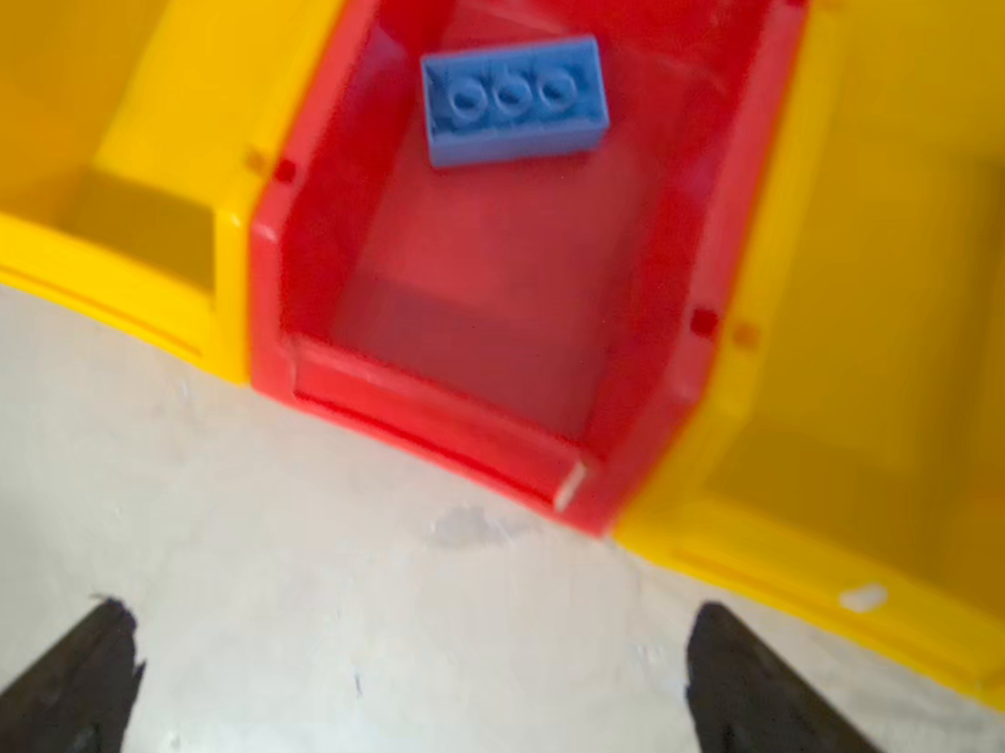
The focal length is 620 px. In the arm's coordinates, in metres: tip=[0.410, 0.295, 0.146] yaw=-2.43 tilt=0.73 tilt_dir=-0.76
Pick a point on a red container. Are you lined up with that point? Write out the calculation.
Red container: pixel (502, 292)
Where the gripper would land if lowered straight down: (438, 551)
Error right in the picture ≈ 0.026 m
Error up in the picture ≈ 0.085 m
Picture right, in the arm's axes = (cos(yaw), sin(yaw)) = (cos(-2.43), sin(-2.43)) = (-0.757, -0.653)
Picture up, in the arm's axes = (-sin(yaw), cos(yaw)) = (0.653, -0.757)
Move = error right · picture right + error up · picture up = 0.026 · (-0.757, -0.653) + 0.085 · (0.653, -0.757) = (0.036, -0.081) m
New position = tip + move = (0.410, 0.295) + (0.036, -0.081) = (0.446, 0.214) m
Distance to move = √(0.036² + (-0.081)²) = 0.089 m
Lined up (within 0.02 m)? 0.089 ≥ 0.02, so no
